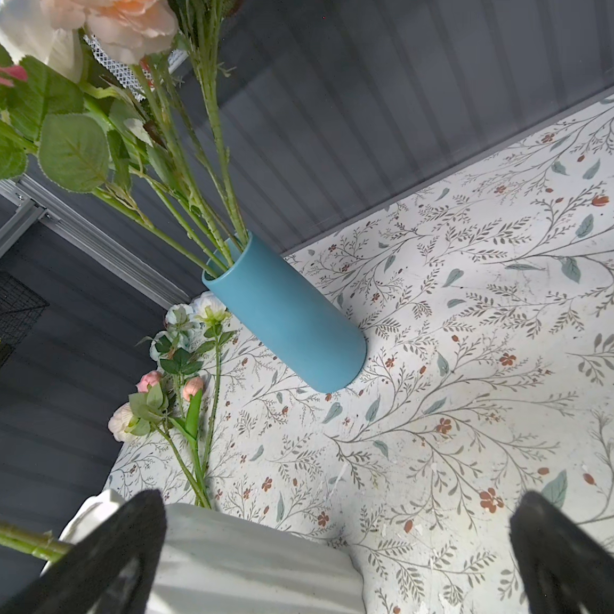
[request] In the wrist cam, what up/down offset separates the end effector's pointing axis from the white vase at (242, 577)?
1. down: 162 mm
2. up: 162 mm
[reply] 1. down: 162 mm
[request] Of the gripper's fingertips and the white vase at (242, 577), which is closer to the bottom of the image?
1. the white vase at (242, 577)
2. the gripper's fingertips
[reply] 1. the white vase at (242, 577)
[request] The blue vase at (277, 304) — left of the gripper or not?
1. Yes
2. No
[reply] 1. Yes
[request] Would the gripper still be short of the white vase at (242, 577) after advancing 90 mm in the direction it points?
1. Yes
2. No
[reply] 2. No
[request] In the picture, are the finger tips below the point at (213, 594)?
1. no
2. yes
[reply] 1. no
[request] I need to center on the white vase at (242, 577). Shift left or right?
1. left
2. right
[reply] 1. left
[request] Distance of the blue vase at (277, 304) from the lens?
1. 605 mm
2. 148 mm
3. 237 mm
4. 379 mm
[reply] 4. 379 mm
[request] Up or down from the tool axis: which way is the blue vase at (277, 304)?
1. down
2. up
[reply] 1. down
